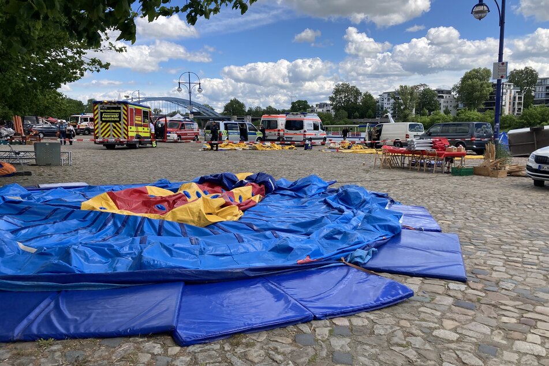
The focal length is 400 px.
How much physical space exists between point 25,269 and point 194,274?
5.15ft

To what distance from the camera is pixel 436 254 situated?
15.5 ft

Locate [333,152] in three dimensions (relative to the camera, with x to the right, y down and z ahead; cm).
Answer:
(363, -185, 2433)

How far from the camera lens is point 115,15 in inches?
137

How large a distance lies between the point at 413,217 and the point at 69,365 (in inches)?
216

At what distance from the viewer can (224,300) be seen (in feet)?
11.1

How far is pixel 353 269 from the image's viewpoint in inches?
163

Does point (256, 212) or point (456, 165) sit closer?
point (256, 212)

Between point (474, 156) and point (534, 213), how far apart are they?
48.1 feet

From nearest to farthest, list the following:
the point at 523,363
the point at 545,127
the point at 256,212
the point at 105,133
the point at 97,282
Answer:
the point at 523,363 < the point at 97,282 < the point at 256,212 < the point at 545,127 < the point at 105,133

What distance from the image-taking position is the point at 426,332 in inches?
119

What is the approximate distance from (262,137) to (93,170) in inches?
797

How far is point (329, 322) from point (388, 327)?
0.46 meters

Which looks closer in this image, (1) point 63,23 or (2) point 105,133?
(1) point 63,23

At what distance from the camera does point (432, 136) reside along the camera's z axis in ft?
72.8

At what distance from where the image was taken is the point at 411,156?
14.7 m

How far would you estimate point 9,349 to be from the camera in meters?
2.67

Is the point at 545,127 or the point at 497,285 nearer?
the point at 497,285

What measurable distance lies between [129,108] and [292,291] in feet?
74.6

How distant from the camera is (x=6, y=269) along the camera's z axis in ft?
12.2

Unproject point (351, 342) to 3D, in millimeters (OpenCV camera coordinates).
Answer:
(552, 1148, 2869)

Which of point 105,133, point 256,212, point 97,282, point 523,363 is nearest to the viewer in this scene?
point 523,363

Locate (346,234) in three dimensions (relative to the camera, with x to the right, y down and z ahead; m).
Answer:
(0.89, 0.63, 4.95)
